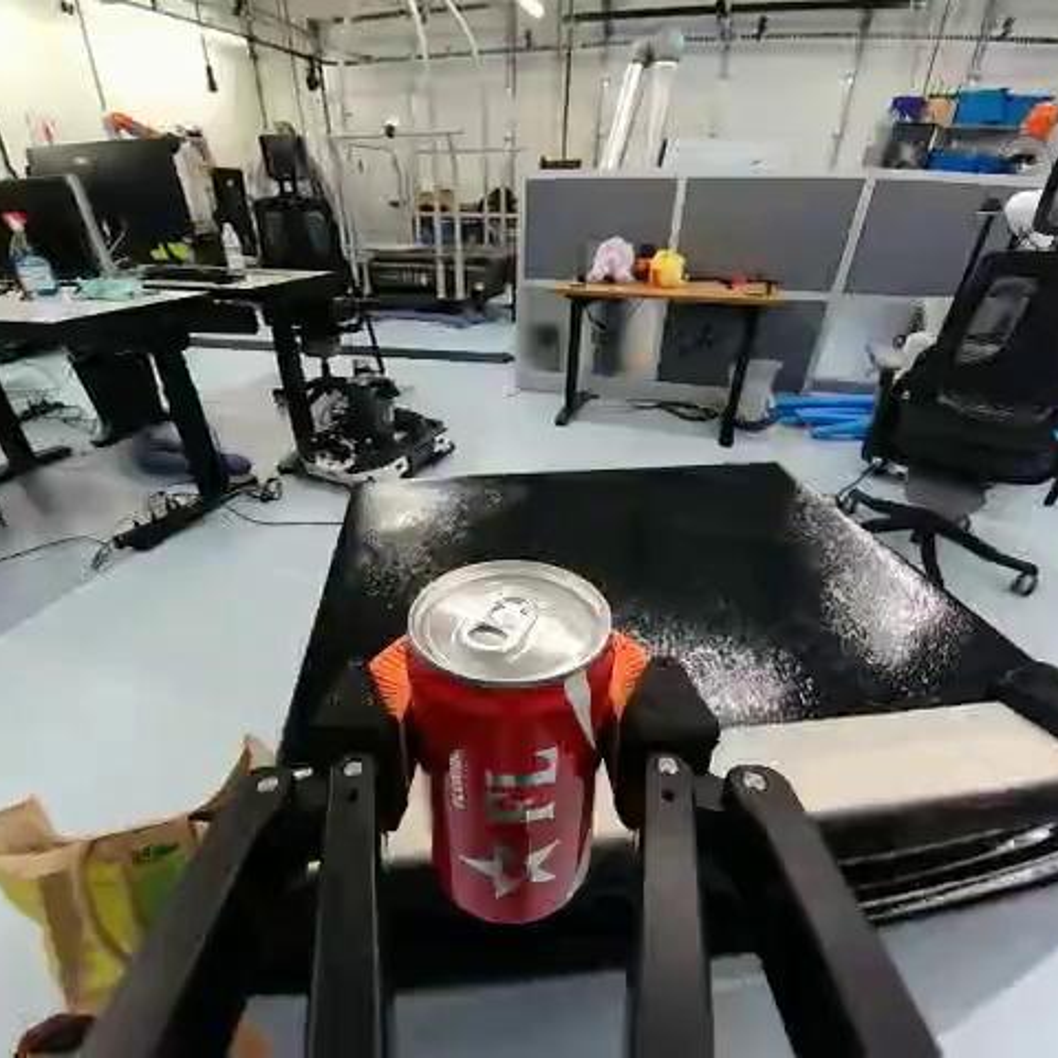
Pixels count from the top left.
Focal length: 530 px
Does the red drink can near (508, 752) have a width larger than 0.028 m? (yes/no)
yes
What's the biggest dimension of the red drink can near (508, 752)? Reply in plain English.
The estimated length of the red drink can near (508, 752) is 0.116 m.
